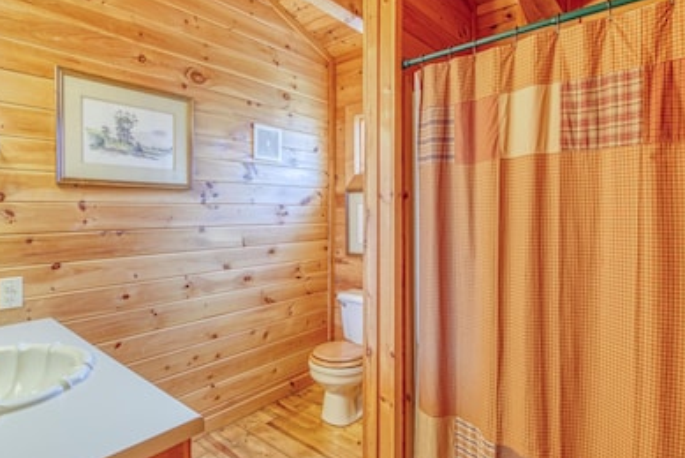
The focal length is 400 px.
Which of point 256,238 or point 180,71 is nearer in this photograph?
point 180,71

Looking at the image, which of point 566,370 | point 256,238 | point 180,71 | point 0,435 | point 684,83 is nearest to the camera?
point 0,435

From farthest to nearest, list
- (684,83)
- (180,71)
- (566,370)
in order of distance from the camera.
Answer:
(180,71)
(566,370)
(684,83)

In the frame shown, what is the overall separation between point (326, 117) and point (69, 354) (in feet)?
7.09

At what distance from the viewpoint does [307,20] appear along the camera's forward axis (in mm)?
2580

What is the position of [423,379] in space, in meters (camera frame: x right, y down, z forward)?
(0.29, 0.55, 1.55)

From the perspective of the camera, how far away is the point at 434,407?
1523mm

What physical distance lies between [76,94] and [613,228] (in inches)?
78.9

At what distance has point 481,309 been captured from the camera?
140 cm

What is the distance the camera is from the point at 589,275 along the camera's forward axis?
49.7 inches

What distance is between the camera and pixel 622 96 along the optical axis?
3.79 ft

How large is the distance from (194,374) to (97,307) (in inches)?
25.3

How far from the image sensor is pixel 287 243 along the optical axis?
263 centimetres

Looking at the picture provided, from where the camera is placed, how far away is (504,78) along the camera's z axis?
1.33 m

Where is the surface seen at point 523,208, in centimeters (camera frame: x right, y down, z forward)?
(55, -7, 130)

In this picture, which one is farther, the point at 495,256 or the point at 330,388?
the point at 330,388

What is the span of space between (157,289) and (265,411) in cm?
105

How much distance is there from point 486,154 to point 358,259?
159cm

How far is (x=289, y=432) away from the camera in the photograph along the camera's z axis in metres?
2.26

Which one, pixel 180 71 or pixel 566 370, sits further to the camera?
pixel 180 71

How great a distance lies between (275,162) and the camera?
2.49m

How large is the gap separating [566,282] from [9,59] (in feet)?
6.91

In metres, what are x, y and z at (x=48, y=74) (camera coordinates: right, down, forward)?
(-1.20, -0.63, 1.52)
